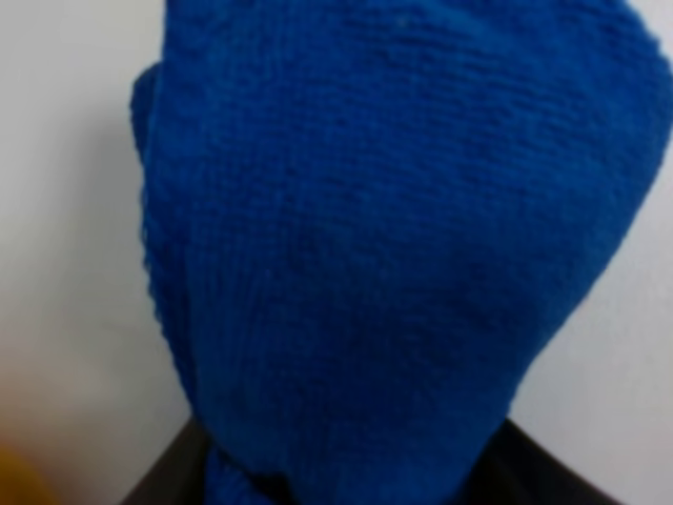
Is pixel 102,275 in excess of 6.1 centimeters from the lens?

yes

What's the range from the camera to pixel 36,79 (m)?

approximately 0.135 meters

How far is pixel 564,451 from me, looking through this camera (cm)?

approximately 13.4 centimeters

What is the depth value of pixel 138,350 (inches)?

approximately 5.4 inches

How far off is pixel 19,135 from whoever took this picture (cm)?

approximately 13.6 centimeters

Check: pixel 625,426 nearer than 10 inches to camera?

yes

